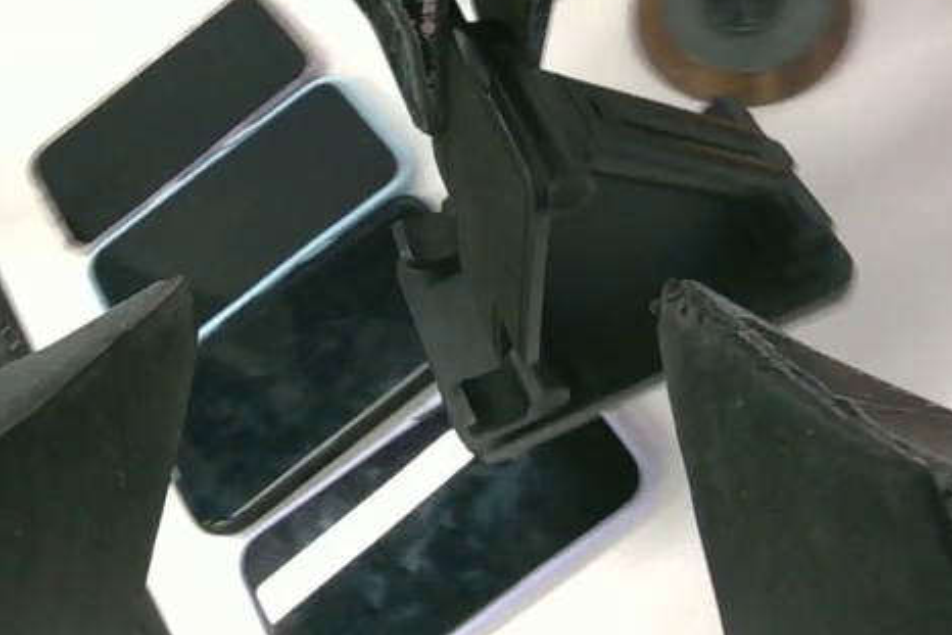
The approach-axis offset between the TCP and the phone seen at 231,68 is 24.4cm.
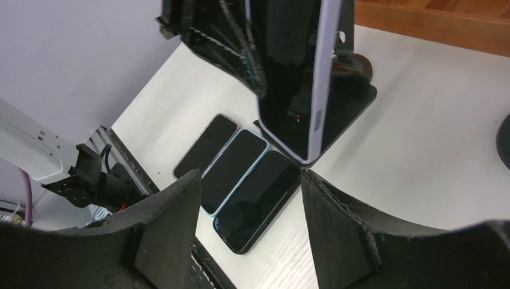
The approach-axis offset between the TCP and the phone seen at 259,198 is 9.8cm.
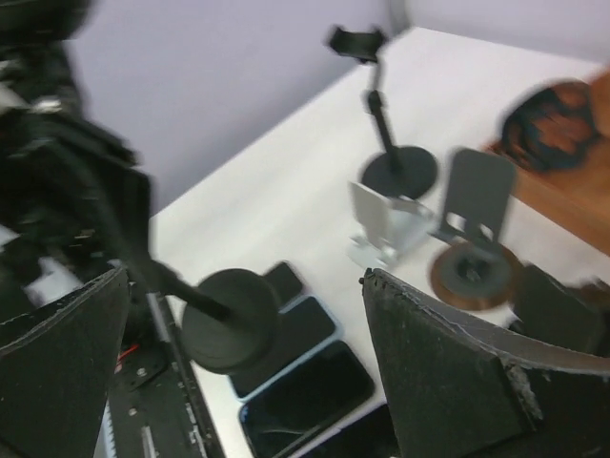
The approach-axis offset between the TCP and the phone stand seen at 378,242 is 22.9cm.
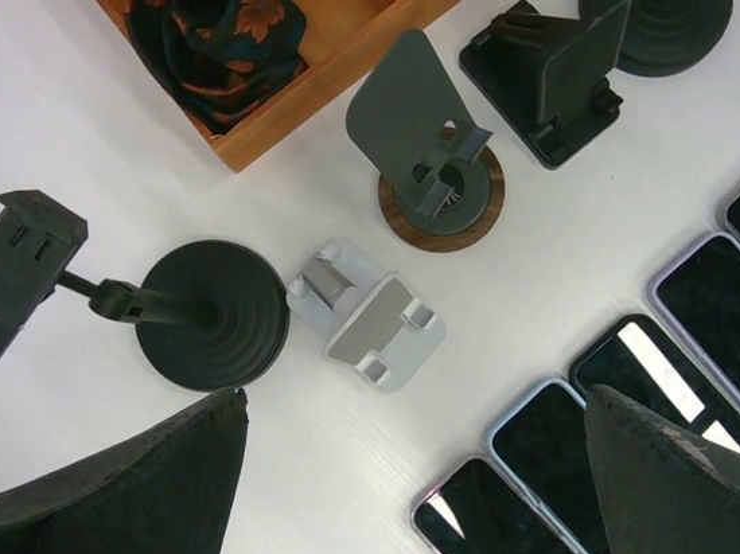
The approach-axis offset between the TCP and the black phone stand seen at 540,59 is 25.2cm.
